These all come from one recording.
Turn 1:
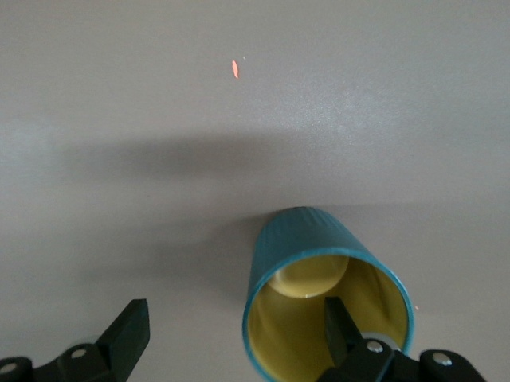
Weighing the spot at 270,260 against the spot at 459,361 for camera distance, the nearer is the spot at 459,361.
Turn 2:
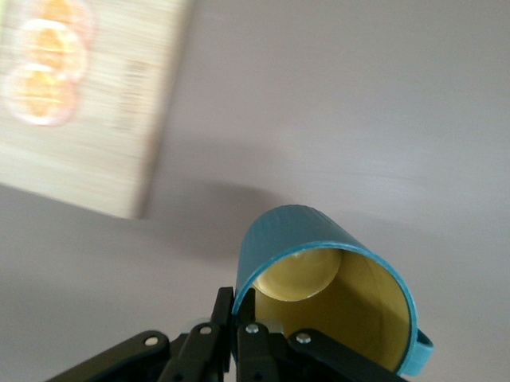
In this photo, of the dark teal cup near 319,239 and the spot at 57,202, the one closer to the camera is the dark teal cup near 319,239.
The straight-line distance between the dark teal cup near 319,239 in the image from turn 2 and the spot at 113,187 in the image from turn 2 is 0.253m.
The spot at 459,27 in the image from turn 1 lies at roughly 0.208m from the camera.
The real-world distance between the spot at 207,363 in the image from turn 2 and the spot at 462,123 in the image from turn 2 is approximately 0.322m.
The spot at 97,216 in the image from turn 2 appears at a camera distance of 0.330m.
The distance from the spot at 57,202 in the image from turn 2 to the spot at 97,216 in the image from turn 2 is 0.046m.
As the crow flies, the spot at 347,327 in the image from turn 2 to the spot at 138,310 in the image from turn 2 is 0.250m.
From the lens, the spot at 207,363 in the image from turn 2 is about 0.093m away.
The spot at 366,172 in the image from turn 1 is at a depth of 0.228m.
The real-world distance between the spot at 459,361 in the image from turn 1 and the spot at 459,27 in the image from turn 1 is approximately 0.214m.
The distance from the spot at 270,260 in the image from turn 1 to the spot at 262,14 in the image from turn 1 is 0.165m.
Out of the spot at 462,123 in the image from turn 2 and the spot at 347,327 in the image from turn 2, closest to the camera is the spot at 347,327 in the image from turn 2.
